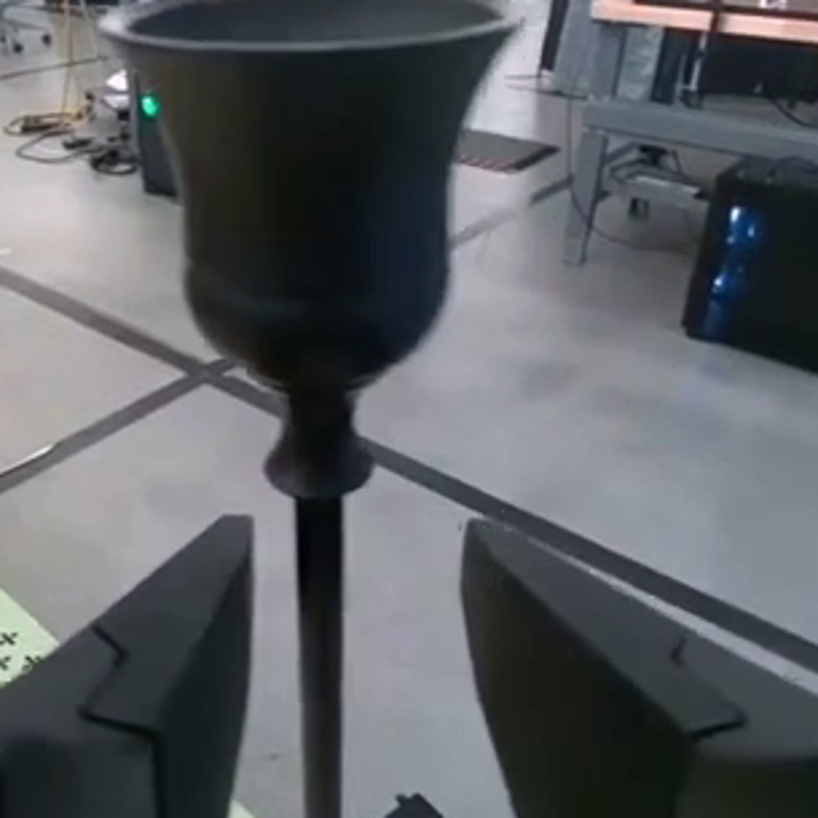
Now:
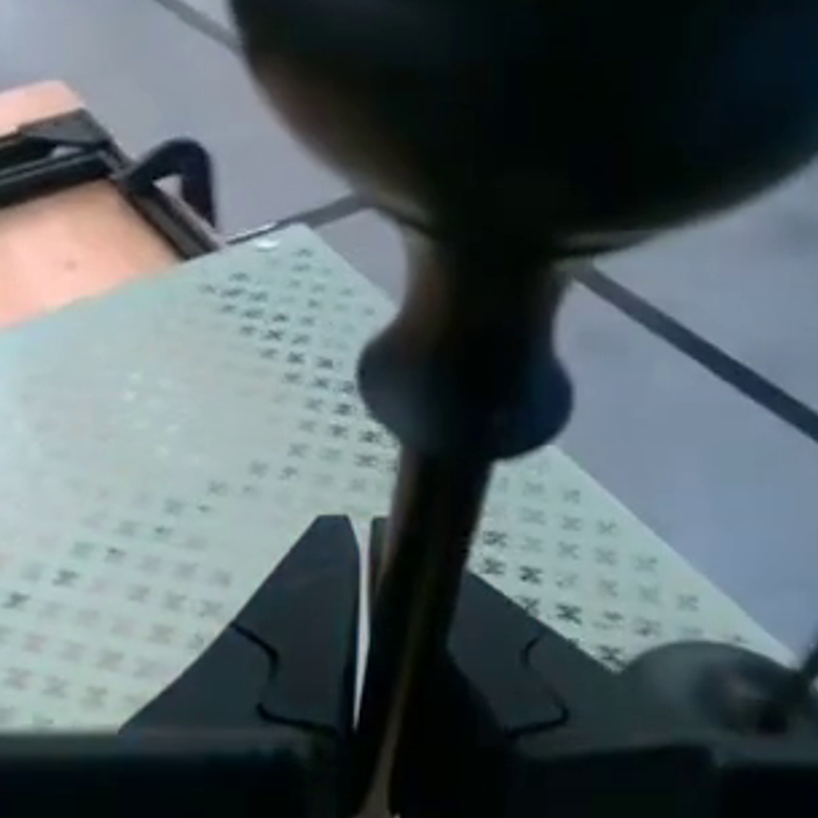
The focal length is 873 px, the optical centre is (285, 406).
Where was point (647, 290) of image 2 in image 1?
[414, 451]
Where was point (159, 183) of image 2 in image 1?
out of view
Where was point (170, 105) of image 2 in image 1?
out of view
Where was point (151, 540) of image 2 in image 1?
out of view
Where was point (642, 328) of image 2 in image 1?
[419, 487]
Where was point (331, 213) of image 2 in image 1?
[108, 425]
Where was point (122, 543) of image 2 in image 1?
out of view
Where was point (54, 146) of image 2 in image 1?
out of view
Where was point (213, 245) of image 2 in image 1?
out of view
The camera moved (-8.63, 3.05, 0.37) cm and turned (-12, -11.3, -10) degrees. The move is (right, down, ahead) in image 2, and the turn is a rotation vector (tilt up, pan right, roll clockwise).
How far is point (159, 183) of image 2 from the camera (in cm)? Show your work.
Same point in image 1: out of view, so can't triangulate
Depth by eye ≈ 65.2 cm
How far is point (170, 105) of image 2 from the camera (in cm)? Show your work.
Same point in image 1: out of view, so can't triangulate
Depth by eye ≈ 255.9 cm
